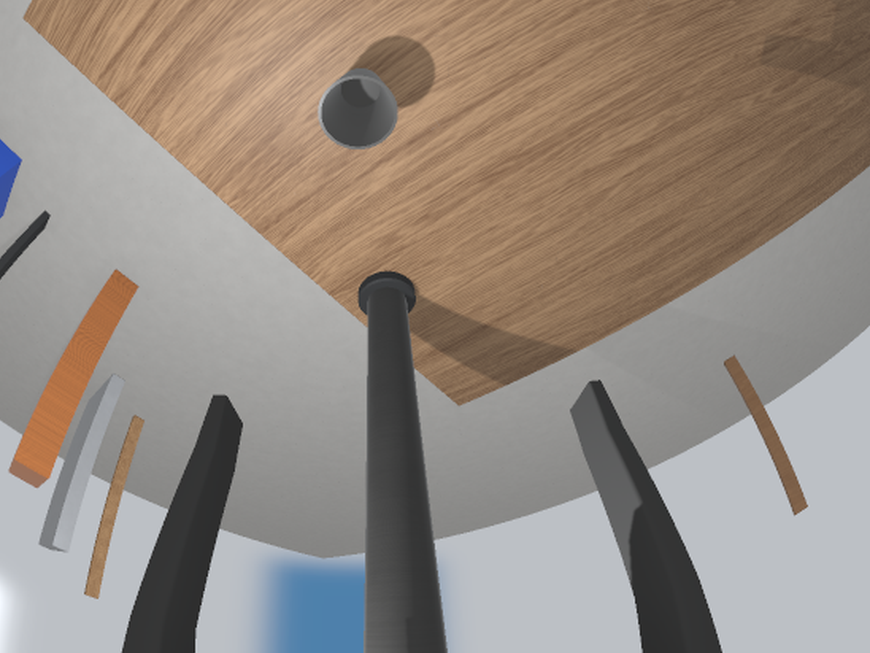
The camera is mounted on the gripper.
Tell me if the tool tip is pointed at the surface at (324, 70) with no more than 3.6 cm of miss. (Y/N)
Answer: N.
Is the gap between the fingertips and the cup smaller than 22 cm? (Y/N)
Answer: N.
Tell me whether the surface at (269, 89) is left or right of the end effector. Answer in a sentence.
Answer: For the surface at (269, 89), it's left.
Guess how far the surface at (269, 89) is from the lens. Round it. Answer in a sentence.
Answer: It's 40 cm away.
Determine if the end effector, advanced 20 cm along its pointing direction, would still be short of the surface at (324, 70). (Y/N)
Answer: Y.
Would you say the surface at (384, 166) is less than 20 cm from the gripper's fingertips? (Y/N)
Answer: N.
